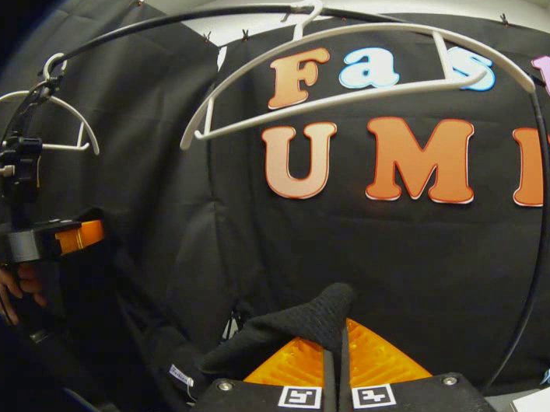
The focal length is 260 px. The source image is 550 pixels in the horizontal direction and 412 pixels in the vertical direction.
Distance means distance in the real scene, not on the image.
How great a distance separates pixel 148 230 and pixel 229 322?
0.72 meters

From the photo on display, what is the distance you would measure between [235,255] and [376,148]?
85.6 centimetres

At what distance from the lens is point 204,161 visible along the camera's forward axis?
3.873ft

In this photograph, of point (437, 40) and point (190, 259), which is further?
point (190, 259)

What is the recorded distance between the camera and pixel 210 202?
1.21 metres

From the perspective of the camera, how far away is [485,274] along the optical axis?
0.60m

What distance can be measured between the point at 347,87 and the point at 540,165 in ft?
2.71

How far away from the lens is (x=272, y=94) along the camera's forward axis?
1079 millimetres

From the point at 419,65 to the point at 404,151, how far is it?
42.3 centimetres

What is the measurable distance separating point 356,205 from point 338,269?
297mm

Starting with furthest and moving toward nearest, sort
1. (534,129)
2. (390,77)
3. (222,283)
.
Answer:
(222,283) → (390,77) → (534,129)

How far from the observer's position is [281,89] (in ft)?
3.43

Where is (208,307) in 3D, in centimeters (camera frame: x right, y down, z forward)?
(-36.7, 58.5, 116.7)

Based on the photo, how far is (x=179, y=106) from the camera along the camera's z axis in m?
1.06

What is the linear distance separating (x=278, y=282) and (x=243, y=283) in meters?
0.24

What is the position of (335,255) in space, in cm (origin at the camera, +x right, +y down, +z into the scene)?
(22.9, 21.8, 92.3)

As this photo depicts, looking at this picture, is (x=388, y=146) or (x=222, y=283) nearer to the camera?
(x=388, y=146)

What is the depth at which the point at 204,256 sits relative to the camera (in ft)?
3.87

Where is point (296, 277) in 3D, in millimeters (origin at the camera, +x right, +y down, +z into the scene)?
(85, 350, 1040)

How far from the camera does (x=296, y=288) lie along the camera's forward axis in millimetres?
1050

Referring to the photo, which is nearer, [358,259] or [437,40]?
[437,40]

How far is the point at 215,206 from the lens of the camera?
3.916 ft

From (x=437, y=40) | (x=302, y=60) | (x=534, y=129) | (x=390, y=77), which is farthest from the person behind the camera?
(x=302, y=60)
